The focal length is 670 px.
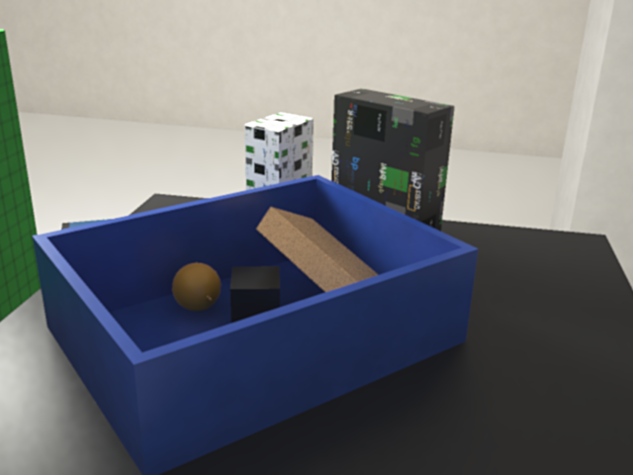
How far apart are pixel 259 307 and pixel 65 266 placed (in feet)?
0.729

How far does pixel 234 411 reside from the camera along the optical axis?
61.3 cm

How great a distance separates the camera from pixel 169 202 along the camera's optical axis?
1.183 metres

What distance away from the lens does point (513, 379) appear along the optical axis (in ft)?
2.393

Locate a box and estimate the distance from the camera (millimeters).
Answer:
[394,150], 883 millimeters

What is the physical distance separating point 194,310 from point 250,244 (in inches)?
5.62

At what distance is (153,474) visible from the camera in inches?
22.89

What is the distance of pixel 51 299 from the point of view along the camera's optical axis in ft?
2.421

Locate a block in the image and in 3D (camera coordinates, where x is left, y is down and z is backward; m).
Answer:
(253, 291), at (0.073, 0.062, -0.774)

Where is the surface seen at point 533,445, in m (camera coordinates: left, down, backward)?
(-0.203, 0.195, -0.635)

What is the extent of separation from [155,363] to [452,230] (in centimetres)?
66.9

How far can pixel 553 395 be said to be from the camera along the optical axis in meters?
0.706

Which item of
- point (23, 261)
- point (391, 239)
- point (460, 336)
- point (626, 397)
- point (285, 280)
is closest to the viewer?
point (626, 397)

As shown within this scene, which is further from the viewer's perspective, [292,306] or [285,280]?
[285,280]

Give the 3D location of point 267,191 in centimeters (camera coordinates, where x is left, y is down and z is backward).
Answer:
(6.7, -6.2, -90.8)

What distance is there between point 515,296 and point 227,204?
0.400 m

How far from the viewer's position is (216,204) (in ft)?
2.843

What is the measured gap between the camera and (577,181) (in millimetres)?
2141

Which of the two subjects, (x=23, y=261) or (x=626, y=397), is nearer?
(x=626, y=397)
